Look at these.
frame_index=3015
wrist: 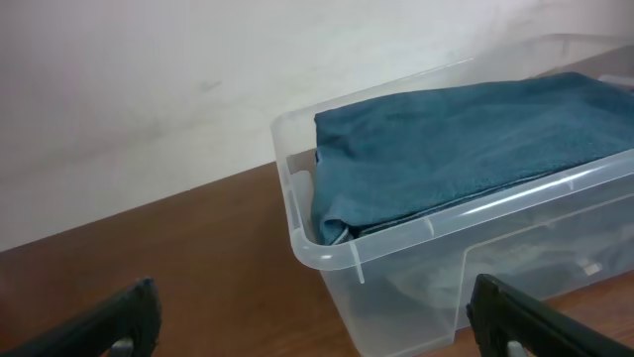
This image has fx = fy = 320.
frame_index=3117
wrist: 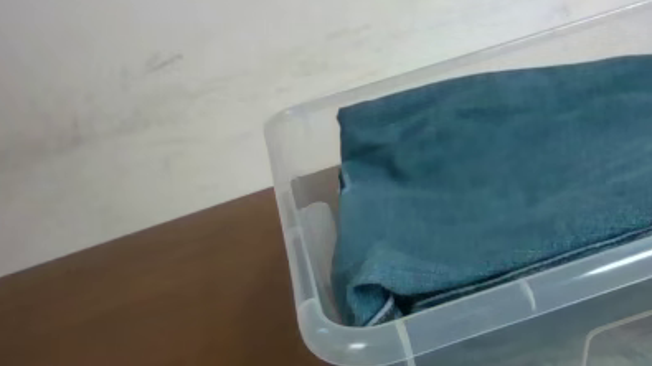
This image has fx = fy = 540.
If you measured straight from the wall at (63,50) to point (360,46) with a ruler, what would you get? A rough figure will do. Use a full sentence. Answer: The straight-line distance between the wall at (63,50) and point (360,46) is 30 cm.
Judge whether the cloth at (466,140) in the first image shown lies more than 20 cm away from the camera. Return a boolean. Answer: True
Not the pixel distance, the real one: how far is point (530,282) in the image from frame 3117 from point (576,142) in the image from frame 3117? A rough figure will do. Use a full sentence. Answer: The estimated distance from point (576,142) in the image from frame 3117 to point (530,282) in the image from frame 3117 is 17 cm.
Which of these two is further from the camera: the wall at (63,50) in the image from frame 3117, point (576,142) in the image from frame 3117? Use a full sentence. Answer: Ranking the wall at (63,50) in the image from frame 3117 and point (576,142) in the image from frame 3117 by depth, the farther comes out as the wall at (63,50) in the image from frame 3117.
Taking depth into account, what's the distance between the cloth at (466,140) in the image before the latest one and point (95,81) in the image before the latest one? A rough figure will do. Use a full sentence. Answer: Taking depth into account, the cloth at (466,140) in the image before the latest one and point (95,81) in the image before the latest one are 54 cm apart.
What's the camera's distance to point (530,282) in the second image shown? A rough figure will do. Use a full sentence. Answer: The camera is separated from point (530,282) in the second image shown by 17 cm.
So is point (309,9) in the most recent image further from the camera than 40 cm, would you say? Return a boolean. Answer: True
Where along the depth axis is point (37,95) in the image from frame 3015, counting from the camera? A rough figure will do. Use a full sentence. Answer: From the lens, point (37,95) in the image from frame 3015 is about 49 cm away.
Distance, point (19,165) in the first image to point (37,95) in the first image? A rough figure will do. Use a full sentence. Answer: distance from point (19,165) in the first image to point (37,95) in the first image is roughly 13 cm
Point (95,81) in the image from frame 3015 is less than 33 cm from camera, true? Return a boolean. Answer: False
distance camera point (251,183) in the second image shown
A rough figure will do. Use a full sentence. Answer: From the lens, point (251,183) in the second image shown is about 62 cm away.
